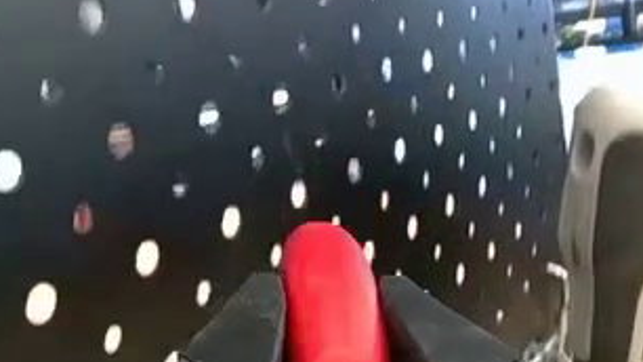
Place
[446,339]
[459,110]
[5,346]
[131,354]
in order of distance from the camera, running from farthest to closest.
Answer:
[459,110], [131,354], [5,346], [446,339]

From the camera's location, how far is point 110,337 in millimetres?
135

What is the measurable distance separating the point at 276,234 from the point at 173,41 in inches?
2.22

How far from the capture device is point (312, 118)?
19.1 cm

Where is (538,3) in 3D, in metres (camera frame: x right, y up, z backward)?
(0.098, 0.081, -0.320)

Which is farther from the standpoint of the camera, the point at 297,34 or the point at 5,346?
the point at 297,34

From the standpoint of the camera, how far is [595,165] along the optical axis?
0.193m

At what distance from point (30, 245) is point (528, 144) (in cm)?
23.4

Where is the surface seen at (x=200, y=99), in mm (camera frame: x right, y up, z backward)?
(-29, 19, -158)

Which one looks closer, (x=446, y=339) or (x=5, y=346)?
(x=446, y=339)

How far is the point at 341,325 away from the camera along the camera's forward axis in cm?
8.7

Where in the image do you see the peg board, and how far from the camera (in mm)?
(110,121), 137 mm

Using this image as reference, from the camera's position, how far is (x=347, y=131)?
20.5cm

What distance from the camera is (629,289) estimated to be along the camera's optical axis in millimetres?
198

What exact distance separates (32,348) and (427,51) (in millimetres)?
167

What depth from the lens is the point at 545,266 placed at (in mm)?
315

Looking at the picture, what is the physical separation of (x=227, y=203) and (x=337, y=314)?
0.263ft

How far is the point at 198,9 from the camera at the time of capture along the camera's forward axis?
0.520 feet
